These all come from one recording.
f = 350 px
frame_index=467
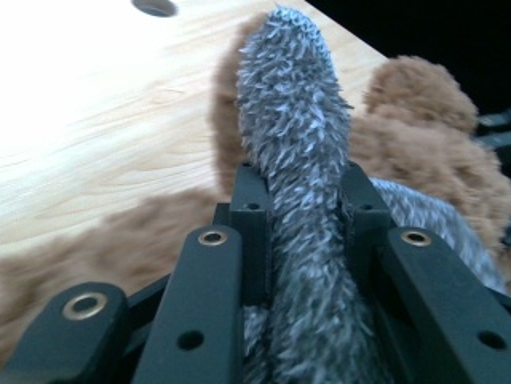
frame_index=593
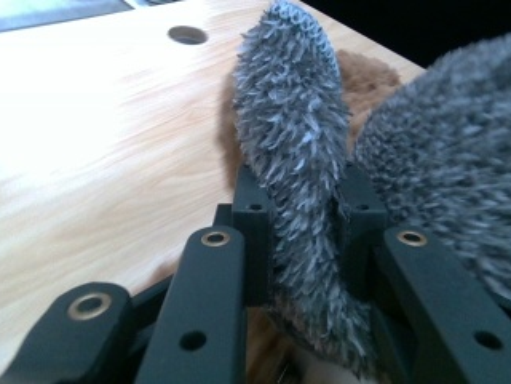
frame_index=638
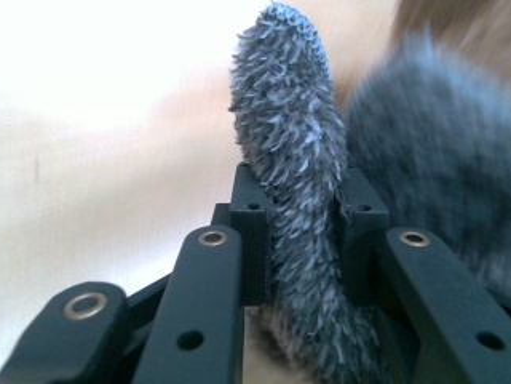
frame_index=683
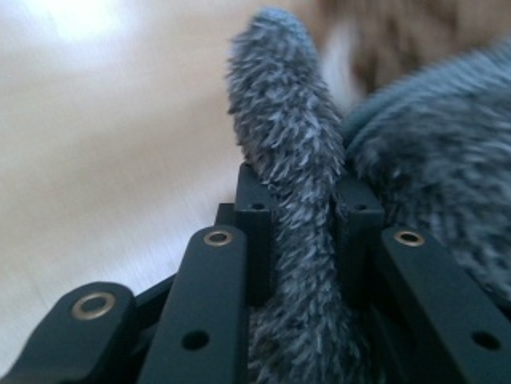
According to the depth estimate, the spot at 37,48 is 17.5 cm from the camera.
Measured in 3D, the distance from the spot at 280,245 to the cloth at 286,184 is 1.6 cm.
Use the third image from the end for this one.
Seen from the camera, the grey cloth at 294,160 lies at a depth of 9.5 cm.
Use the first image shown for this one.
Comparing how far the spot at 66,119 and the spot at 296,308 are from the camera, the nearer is the spot at 296,308.
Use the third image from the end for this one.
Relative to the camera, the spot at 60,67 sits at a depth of 35.2 cm.
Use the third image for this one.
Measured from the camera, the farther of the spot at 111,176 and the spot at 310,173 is the spot at 111,176.
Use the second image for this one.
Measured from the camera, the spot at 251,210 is 8.6 cm away.
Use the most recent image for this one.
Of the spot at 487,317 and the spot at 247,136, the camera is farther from the spot at 247,136.
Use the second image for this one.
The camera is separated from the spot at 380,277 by 7.7 cm.
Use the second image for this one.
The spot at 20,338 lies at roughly 19.0 cm from the camera.
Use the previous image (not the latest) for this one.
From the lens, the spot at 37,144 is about 19.3 cm away.
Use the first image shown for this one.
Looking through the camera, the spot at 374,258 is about 8.1 cm away.
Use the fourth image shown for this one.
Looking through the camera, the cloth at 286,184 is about 9.3 cm away.
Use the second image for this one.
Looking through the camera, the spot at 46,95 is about 32.2 cm away.
